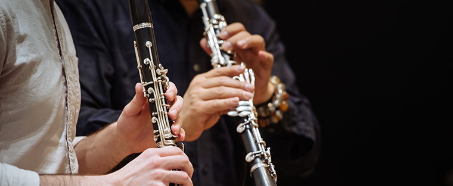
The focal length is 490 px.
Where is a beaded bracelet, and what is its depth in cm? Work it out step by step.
Location: (273, 104)
Endpoints: (264, 126), (282, 82)
Apparent size = √((282 − 264)² + (126 − 82)²) = 48 px
True size ≈ 7.2 cm
Depth = focal length × true size / apparent size = 490 × 7.2 / 48 = 73.5 cm
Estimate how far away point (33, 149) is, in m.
0.426
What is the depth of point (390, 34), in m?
1.028
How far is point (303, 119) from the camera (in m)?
0.786
